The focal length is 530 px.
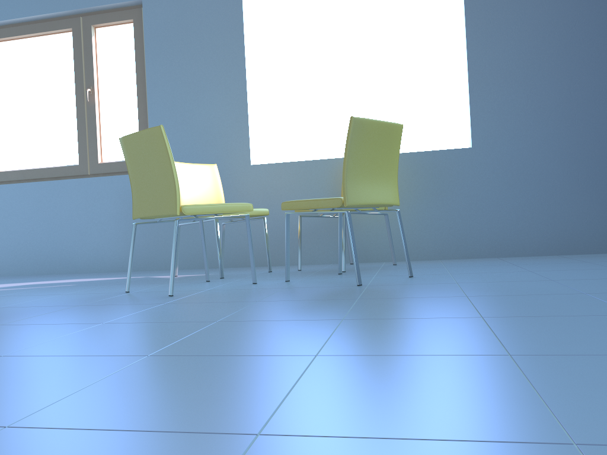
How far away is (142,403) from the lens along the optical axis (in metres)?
0.78

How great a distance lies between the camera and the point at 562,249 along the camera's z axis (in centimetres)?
326

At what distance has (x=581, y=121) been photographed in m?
3.23

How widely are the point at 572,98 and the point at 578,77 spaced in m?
0.13

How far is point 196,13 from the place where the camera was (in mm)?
3736

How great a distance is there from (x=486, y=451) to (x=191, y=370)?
559 mm

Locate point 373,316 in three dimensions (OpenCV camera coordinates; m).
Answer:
(0.19, 0.24, 1.42)

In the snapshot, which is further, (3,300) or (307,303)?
(3,300)

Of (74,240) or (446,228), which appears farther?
(74,240)

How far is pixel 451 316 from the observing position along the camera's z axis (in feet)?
4.47

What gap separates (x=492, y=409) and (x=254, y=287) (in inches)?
66.9

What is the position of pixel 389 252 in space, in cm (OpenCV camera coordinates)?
(57, 16, 347)

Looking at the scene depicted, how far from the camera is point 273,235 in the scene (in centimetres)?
363

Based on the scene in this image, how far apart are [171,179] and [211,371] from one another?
4.52ft

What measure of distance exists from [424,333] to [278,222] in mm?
2517

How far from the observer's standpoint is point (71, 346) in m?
1.23

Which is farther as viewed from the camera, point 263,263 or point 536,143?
point 263,263

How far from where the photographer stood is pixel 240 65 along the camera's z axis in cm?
367

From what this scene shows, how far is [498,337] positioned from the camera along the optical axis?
109 centimetres

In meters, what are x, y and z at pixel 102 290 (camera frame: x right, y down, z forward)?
(-0.97, 0.30, 2.54)

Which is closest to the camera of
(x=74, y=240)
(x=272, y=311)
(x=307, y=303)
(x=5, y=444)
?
(x=5, y=444)

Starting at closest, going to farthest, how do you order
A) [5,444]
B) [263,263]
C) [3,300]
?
[5,444]
[3,300]
[263,263]

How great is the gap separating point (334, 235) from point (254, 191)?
2.08 feet
